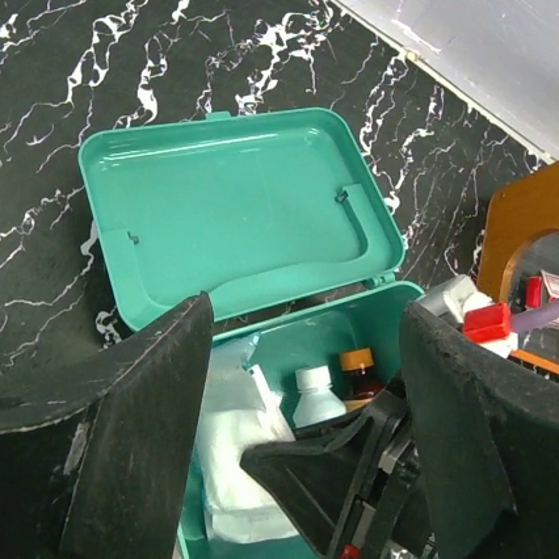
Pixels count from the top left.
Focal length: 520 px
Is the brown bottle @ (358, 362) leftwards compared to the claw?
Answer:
no
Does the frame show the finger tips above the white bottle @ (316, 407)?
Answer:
yes
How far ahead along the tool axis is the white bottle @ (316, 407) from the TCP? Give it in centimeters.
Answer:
9.0 cm
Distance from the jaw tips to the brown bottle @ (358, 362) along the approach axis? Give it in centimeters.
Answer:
13.2 cm
